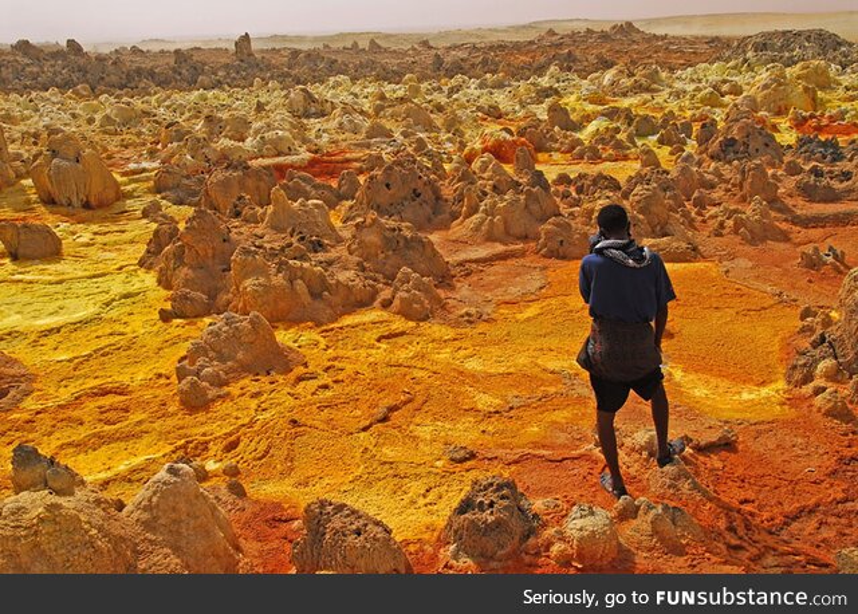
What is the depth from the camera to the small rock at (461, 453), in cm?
450.4
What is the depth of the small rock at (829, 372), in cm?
520.7
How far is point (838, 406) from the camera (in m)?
4.79
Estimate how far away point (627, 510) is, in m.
3.66
